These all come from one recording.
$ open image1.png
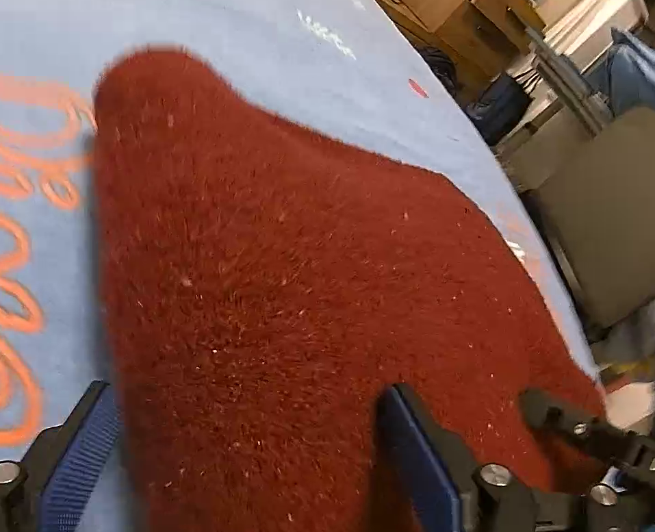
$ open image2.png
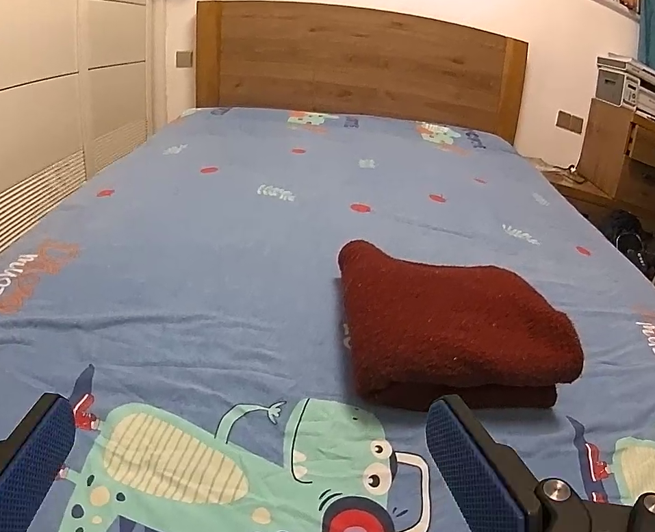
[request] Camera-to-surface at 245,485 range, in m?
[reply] Around 0.293 m.
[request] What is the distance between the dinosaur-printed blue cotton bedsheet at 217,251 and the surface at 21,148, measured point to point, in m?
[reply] They're about 0.881 m apart.
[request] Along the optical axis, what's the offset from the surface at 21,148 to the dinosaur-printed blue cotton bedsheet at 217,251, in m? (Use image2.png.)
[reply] Just about -0.369 m.
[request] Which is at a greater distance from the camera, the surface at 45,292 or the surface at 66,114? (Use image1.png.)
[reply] The surface at 66,114, by depth.
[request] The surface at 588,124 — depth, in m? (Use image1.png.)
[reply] I'd estimate 1.191 m.
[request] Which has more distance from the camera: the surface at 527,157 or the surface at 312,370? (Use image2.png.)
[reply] I think the surface at 527,157.
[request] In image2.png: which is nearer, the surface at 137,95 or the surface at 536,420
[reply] Going with the surface at 536,420.
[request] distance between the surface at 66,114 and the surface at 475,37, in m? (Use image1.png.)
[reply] approx 1.785 m
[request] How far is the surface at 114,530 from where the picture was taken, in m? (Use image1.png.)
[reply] The depth is 0.113 m.
